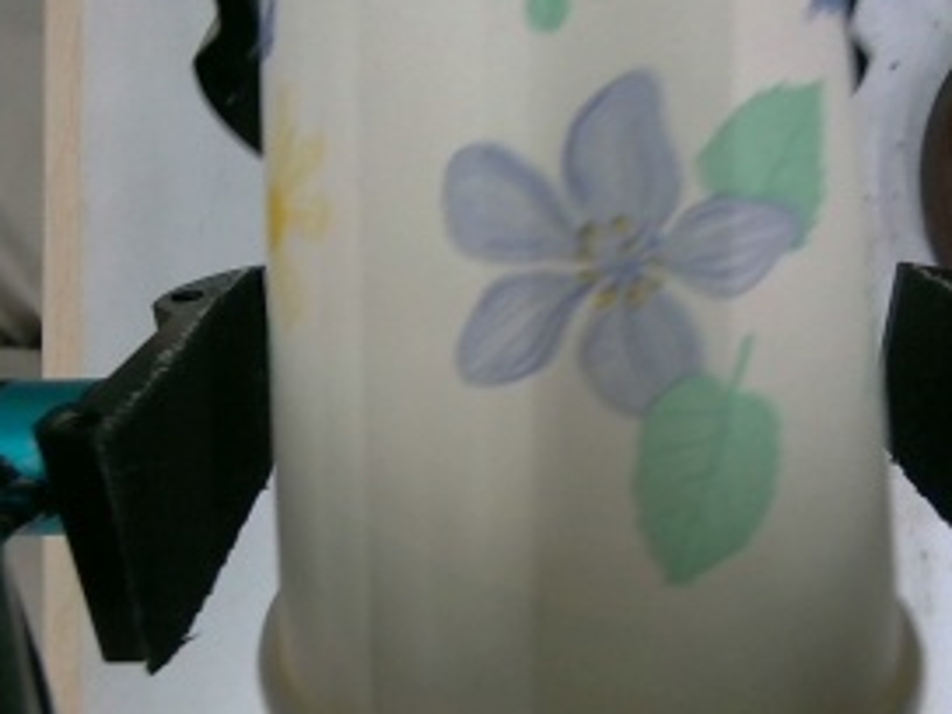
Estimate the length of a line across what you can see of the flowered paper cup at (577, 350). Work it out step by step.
Physical size: about 4.5 cm
Opposite edges: (274, 350), (873, 350)
Size in the image = 873 - 274 = 599 px
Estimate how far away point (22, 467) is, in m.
0.062
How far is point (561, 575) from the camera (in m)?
0.051
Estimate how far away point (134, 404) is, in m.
0.062
